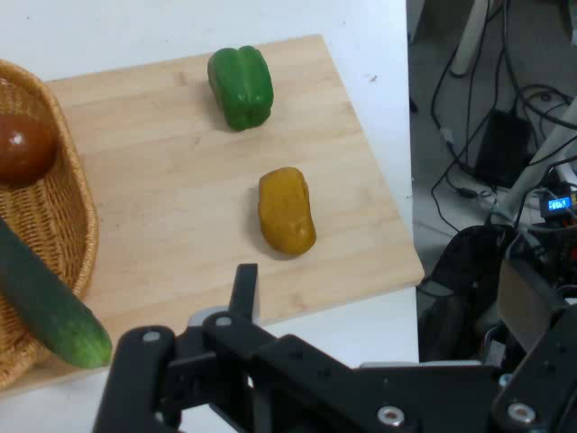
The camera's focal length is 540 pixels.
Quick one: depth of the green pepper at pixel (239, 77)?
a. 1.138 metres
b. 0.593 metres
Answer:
b. 0.593 metres
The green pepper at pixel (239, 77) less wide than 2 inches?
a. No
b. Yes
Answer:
a. No
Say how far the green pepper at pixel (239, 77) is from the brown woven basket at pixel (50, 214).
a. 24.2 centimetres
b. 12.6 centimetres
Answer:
a. 24.2 centimetres
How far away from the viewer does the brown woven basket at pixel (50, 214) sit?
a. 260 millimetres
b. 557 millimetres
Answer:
b. 557 millimetres
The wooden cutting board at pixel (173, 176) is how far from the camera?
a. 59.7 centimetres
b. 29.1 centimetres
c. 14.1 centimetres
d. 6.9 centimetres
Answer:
a. 59.7 centimetres
